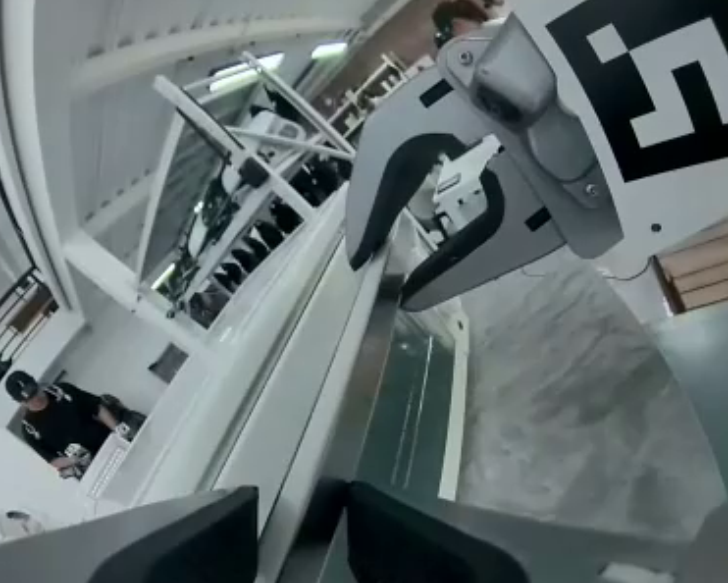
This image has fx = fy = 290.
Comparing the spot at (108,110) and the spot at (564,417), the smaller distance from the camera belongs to the spot at (564,417).
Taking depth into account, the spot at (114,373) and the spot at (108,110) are 4.05 m apart.
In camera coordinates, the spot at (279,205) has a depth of 1.87 m.
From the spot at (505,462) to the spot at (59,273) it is 3.85 m.
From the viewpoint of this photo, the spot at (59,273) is 2.18 m away.
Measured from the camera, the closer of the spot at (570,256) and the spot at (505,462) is the spot at (505,462).
